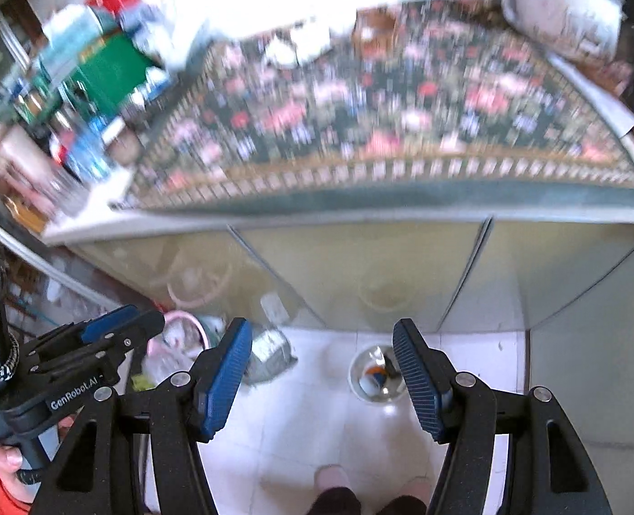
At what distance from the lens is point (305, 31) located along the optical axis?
0.366 metres

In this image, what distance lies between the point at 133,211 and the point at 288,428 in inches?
32.85

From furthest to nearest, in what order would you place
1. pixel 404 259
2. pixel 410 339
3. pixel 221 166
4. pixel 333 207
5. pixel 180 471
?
pixel 404 259 > pixel 221 166 > pixel 333 207 > pixel 410 339 > pixel 180 471

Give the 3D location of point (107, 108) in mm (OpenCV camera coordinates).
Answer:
(-458, -322, 412)

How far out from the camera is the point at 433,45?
336 mm

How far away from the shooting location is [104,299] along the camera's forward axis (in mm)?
837

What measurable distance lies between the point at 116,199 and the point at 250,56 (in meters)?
0.433

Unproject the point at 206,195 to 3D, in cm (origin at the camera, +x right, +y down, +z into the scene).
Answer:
(-12.3, -6.9, 28.8)

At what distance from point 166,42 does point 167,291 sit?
72.6 centimetres

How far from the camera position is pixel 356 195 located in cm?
23.8

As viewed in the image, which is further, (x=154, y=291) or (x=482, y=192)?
(x=154, y=291)

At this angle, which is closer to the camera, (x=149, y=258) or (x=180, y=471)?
(x=180, y=471)

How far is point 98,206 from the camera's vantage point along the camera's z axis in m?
0.394

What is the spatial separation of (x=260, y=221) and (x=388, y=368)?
70.2 centimetres

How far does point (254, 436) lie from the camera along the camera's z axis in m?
0.836

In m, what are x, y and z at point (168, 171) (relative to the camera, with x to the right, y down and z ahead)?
(-0.213, -0.123, 0.346)

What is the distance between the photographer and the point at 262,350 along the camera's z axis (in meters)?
0.907

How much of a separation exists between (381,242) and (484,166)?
0.163 m

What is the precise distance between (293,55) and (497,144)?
374 mm

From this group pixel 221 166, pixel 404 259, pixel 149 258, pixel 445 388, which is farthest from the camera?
pixel 149 258

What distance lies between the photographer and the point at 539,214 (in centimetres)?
21.3

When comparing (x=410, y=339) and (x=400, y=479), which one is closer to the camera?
(x=410, y=339)

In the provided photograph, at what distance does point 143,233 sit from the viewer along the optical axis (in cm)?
38.1
